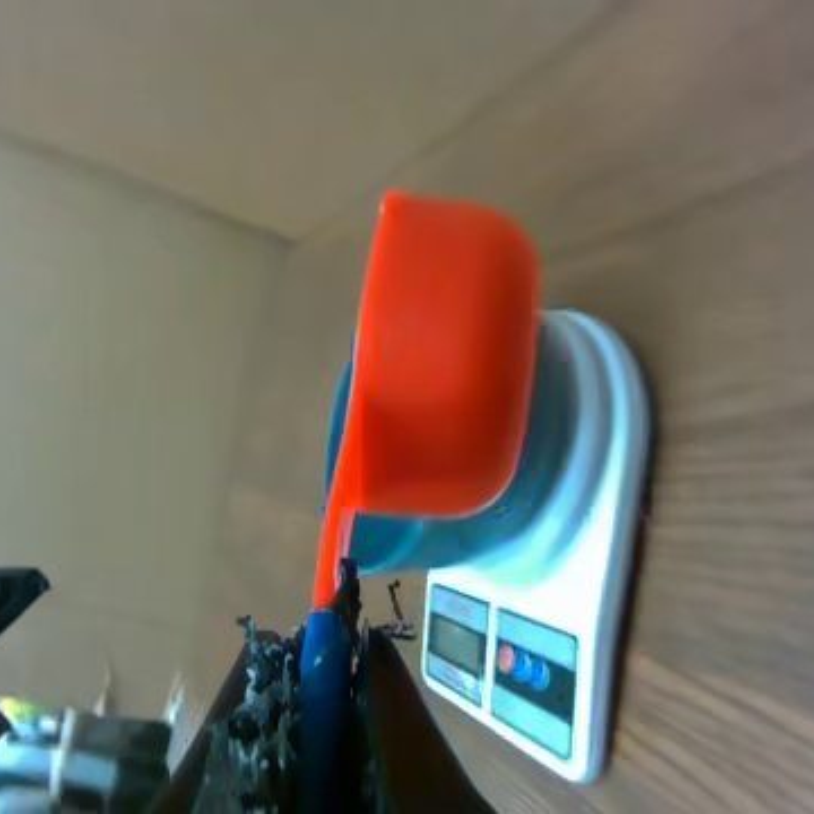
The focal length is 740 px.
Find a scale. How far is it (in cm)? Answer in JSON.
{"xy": [523, 602], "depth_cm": 36.2}
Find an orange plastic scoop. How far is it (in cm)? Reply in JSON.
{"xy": [437, 403], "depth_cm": 11.4}
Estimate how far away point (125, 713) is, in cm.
112.0
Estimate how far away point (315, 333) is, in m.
0.902
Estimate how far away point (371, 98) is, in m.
0.662
